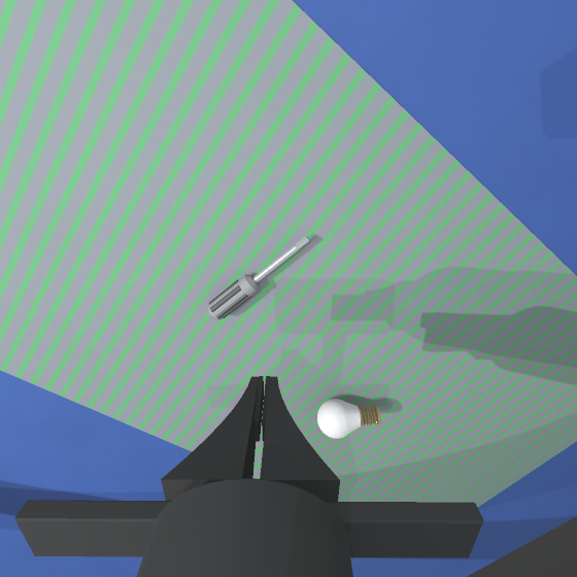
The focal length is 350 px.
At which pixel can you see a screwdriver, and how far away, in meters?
(246,286), 0.241 meters

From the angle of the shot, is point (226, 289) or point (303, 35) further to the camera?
point (226, 289)

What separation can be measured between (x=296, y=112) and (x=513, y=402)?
317 mm

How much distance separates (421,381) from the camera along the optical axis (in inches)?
12.08

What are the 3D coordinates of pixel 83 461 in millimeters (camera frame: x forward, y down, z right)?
(332, 166, -196)

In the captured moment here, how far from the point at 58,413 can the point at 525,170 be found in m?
0.413

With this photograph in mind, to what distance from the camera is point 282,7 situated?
18.5cm

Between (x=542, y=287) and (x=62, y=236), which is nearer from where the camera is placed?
(x=62, y=236)

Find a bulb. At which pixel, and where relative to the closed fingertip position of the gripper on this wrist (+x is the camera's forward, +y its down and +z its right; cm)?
[345,417], offset (12.5, 6.2, 5.8)

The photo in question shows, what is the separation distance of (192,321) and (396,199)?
174 mm

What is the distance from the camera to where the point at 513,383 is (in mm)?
313

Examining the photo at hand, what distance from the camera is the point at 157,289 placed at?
0.834 feet

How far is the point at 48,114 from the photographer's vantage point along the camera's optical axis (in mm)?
201

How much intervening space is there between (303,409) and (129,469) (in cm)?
18.5

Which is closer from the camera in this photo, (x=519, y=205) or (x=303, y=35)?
(x=303, y=35)

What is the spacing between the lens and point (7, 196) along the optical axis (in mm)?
220

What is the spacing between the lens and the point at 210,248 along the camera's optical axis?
0.242m

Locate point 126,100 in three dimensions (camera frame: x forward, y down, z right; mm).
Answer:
(200, -109, -94)

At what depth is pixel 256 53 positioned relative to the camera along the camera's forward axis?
19.3 centimetres
